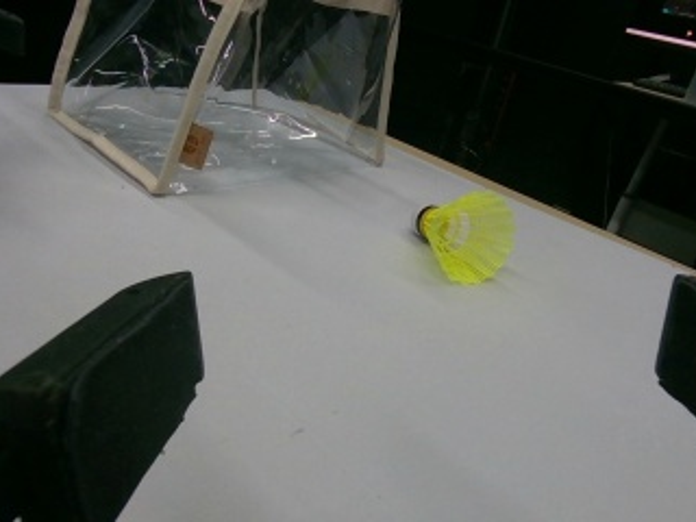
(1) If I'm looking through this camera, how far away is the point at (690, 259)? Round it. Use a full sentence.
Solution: Measured from the camera, the point at (690, 259) is 139 cm away.
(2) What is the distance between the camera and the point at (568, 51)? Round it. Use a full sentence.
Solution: The camera's distance to the point at (568, 51) comes out to 152 cm.
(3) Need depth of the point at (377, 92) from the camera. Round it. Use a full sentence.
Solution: Measured from the camera, the point at (377, 92) is 48 cm away.
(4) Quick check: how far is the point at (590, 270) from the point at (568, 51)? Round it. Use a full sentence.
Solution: distance from the point at (590, 270) to the point at (568, 51) is roughly 145 cm
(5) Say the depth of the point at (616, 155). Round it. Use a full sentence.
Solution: The point at (616, 155) is at a depth of 159 cm.
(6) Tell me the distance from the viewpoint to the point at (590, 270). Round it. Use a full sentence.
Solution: Relative to the camera, the point at (590, 270) sits at a depth of 37 cm.
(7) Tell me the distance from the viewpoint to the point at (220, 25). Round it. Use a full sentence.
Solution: In camera coordinates, the point at (220, 25) has a depth of 35 cm.
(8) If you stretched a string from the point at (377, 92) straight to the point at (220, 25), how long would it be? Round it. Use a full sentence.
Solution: The 3D distance between the point at (377, 92) and the point at (220, 25) comes to 18 cm.
